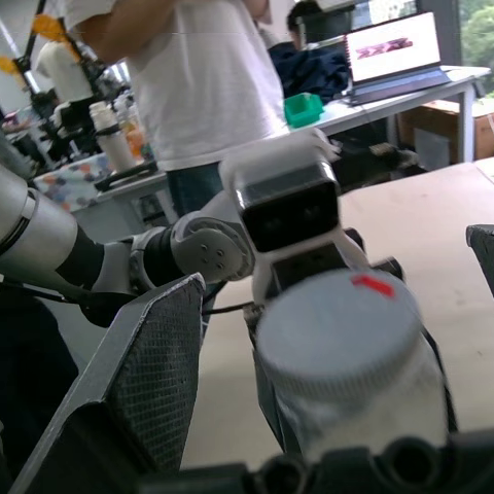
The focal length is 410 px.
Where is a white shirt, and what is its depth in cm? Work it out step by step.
Position in the image: (206, 84)
Edges: (138, 107), (267, 53)
Apparent size = sqrt((267 - 138)^2 + (107 - 53)^2) = 140 px
Actual size: about 33.6 cm
Depth = focal length * actual size / apparent size = 410 * 33.6 / 140 = 98.4 cm
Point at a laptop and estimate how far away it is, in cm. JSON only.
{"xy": [393, 56], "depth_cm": 138.9}
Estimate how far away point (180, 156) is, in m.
0.977
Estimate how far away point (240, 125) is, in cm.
97.3
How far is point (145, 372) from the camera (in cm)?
7.0
